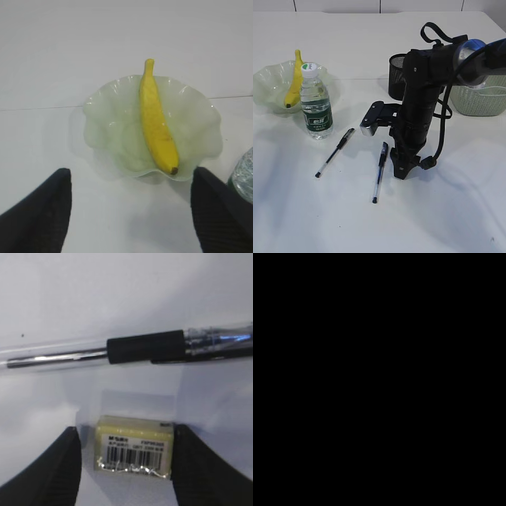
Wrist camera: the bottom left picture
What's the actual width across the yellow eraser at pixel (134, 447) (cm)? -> 2.1 cm.
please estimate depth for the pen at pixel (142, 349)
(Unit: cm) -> 10.1 cm.
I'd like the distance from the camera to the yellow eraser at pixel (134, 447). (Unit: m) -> 0.107 m.
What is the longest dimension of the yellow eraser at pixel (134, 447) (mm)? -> 31 mm.
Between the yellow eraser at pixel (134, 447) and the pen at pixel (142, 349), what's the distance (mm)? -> 38 mm.
